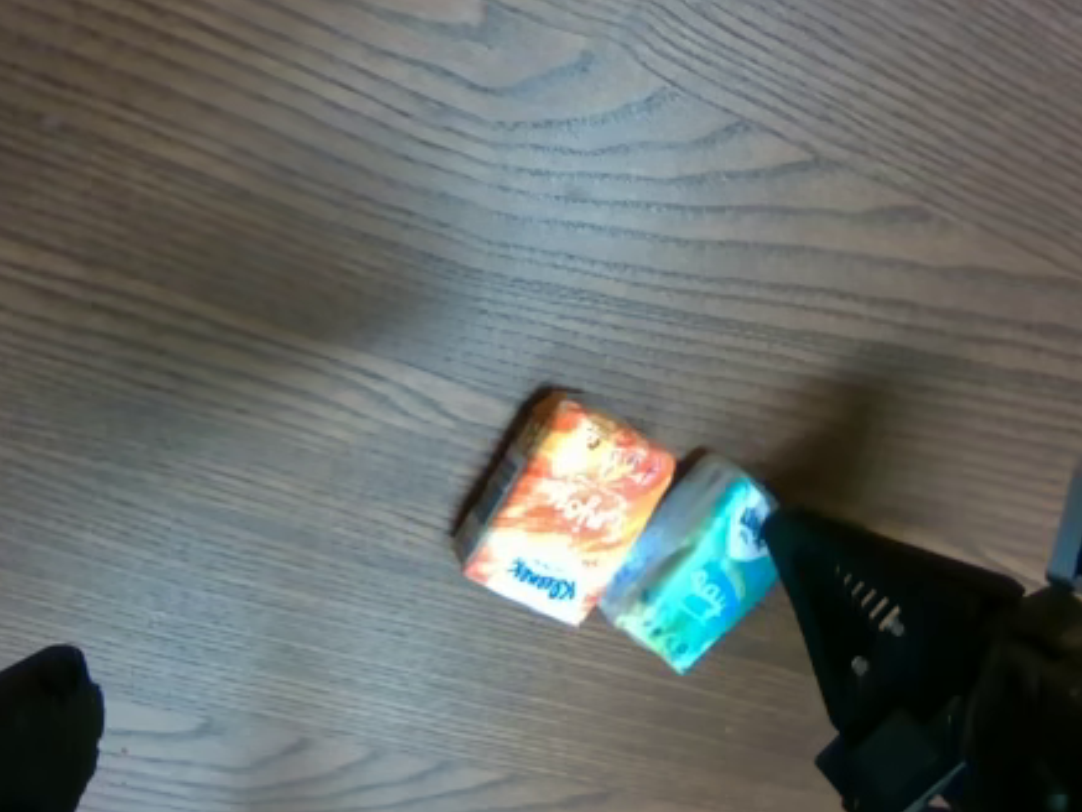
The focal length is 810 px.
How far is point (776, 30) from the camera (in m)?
0.274
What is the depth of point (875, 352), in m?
0.320
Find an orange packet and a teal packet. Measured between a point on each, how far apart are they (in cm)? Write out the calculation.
Orange packet: at (578, 481), depth: about 28.3 cm
Teal packet: at (694, 580), depth: about 30.2 cm
Offset in the image plane: about 6.0 cm
Depth offset = 30.2 - 28.3 = 1.9 cm
Total distance = sqrt(offset in the image plane^2 + depth offset^2) = sqrt(6.0^2 + 1.9^2) = 6.3 cm
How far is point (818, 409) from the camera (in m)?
0.324
